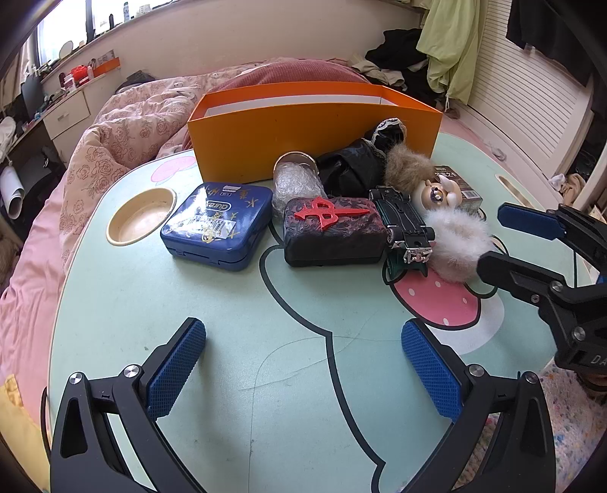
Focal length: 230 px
Q: How far does the camera sit from the mint-green tabletop at pixel (235, 303)? Reply in plain English.
A: It's roughly 4.9 inches from the lens.
Q: I want to know how far the white fluffy scrunchie at pixel (457, 246) is from the camera. Reply in plain English.
A: About 4.6 inches.
Q: The brown fur pompom at pixel (408, 170) is how far from the camera? Reply in plain English.
A: It's roughly 5.8 inches from the lens.
Q: Is the surface at (390, 148) nearer the camera than the shallow cream dish at pixel (141, 216) is? Return a boolean.
A: true
Q: Range to the blue tin at pixel (218, 224)? Reply in plain English.
A: That's 5.3 inches.
Q: Is the camera closer to the small figurine keychain at pixel (436, 195) than to the open orange box at pixel (314, 132)? Return a boolean.
A: true
